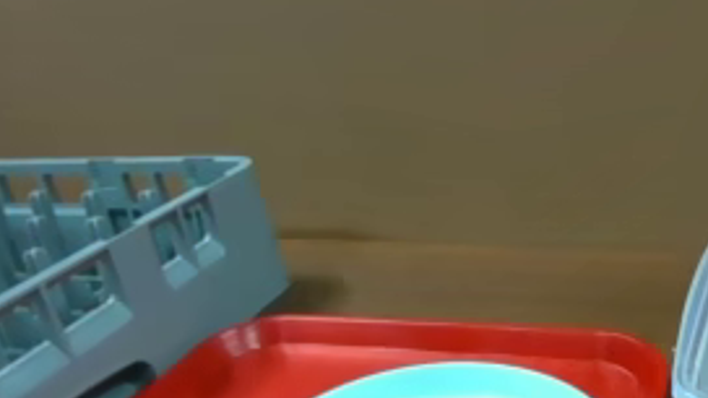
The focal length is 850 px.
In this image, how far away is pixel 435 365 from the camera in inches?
18.11

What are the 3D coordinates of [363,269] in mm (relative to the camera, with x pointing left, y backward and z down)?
(-9, -667, 56)

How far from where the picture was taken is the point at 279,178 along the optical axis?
2.463 ft

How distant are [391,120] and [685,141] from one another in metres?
0.23

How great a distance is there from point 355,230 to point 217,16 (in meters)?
0.20

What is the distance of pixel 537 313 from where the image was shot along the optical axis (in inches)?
21.32

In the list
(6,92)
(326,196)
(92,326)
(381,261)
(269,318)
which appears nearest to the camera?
(92,326)

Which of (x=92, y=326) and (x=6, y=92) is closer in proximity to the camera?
(x=92, y=326)

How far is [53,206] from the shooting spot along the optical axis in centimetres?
69.7

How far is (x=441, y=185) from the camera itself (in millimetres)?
674

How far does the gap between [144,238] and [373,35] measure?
237mm

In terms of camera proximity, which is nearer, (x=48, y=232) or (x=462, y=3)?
(x=462, y=3)

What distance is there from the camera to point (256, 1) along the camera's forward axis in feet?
2.29

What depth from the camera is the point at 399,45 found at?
0.65 meters

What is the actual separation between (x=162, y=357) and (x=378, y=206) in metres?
0.24

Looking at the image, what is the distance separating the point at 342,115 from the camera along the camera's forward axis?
695 millimetres

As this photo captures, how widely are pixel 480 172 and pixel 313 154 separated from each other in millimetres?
148

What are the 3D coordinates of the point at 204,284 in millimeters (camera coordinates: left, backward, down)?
(95, -571, 57)

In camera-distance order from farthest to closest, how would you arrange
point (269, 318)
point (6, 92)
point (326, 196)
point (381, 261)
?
point (6, 92) > point (326, 196) > point (381, 261) > point (269, 318)

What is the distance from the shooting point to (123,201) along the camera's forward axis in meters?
0.69

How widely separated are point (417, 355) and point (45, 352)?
0.20m

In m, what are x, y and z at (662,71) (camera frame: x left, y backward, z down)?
(-0.208, -0.556, -0.087)

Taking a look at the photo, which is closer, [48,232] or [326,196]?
[48,232]
